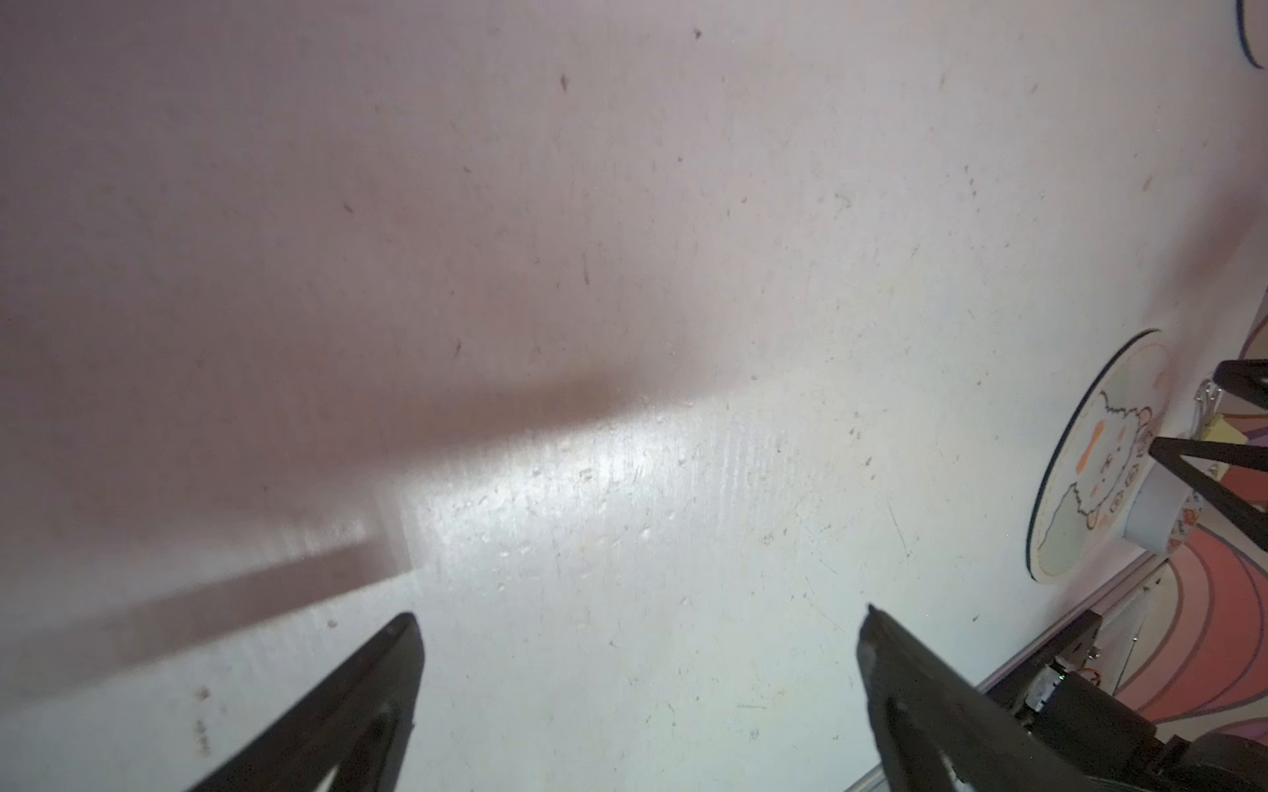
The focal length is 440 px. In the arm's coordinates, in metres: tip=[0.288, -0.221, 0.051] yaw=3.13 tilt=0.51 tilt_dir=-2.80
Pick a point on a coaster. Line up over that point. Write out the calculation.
Coaster: pixel (1098, 463)
Where the gripper would land: (572, 542)
Offset right in the picture ≈ 0.379 m
Offset up in the picture ≈ -0.059 m (measured parallel to the ground, though from here the point appears above the landing spot)
Picture right, in the arm's axes = (cos(yaw), sin(yaw)) = (cos(3.13), sin(3.13)) = (-1.000, 0.012)
Picture up, in the arm's axes = (-sin(yaw), cos(yaw)) = (-0.012, -1.000)
Move = offset right × picture right + offset up × picture up = 0.379 × (-1.000, 0.012) + (-0.059) × (-0.012, -1.000) = (-0.378, 0.064) m
Target = tip + move = (0.288, -0.221) + (-0.378, 0.064) = (-0.090, -0.157) m
Distance to move = √((-0.378)² + 0.064²) = 0.383 m
Lined up to begin with (within 0.02 m)? 0.383 ≥ 0.02, so no
